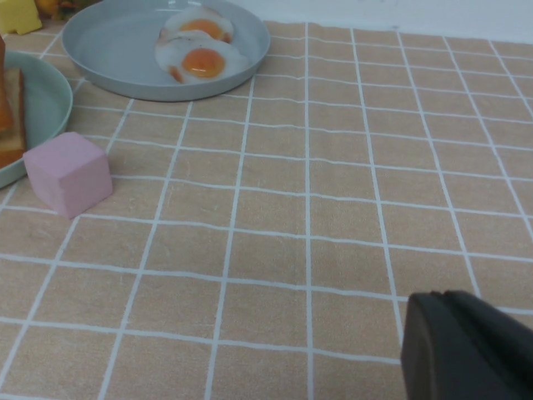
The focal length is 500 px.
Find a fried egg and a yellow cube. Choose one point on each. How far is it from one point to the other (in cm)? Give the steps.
Fried egg: pixel (198, 18), depth ≈ 50.6 cm
Yellow cube: pixel (10, 21), depth ≈ 47.5 cm
Difference across the image ≈ 17.4 cm
Depth difference = 50.6 - 47.5 = 3.1 cm
Total distance = √(difference across the image² + depth difference²) = √(17.4² + 3.1²) = 17.7 cm
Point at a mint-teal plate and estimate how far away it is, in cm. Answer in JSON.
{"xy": [48, 89], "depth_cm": 40.2}
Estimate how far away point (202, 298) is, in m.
0.276
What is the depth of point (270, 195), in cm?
34.0
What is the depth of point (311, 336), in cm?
26.2
